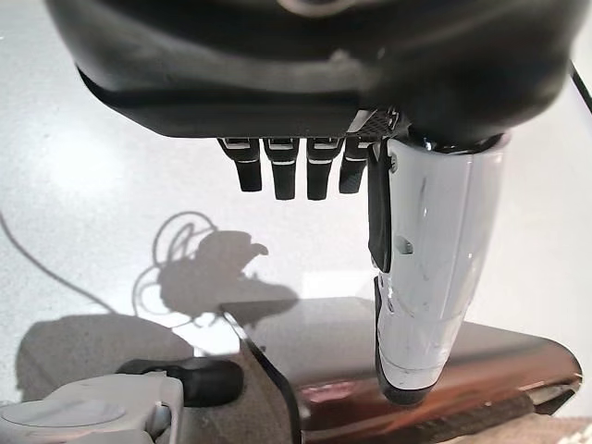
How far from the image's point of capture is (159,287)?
459 millimetres

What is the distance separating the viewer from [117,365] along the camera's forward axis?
16.35 inches

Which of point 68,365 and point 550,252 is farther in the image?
point 550,252

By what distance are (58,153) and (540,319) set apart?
0.952 m

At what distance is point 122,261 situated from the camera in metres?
0.451

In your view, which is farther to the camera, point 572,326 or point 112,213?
point 572,326

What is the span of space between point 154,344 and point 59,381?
0.380ft

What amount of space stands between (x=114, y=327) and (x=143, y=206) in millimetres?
183

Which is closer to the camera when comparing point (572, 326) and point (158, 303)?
point (158, 303)

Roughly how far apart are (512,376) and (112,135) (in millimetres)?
595

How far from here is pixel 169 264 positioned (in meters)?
0.472

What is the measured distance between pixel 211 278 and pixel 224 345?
10.4 cm

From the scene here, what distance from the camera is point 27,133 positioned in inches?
17.78

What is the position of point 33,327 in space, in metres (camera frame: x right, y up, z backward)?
(-0.355, -0.145, -0.396)

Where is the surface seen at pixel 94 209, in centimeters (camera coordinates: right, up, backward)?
(-31.4, 1.4, -45.6)

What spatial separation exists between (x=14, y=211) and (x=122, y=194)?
0.444 ft

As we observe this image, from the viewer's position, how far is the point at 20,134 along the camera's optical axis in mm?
448

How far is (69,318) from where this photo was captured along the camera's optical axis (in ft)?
1.351

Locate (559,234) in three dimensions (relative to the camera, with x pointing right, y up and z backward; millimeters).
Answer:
(602, -37, -696)

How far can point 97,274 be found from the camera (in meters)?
0.436

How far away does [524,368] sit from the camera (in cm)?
22.3
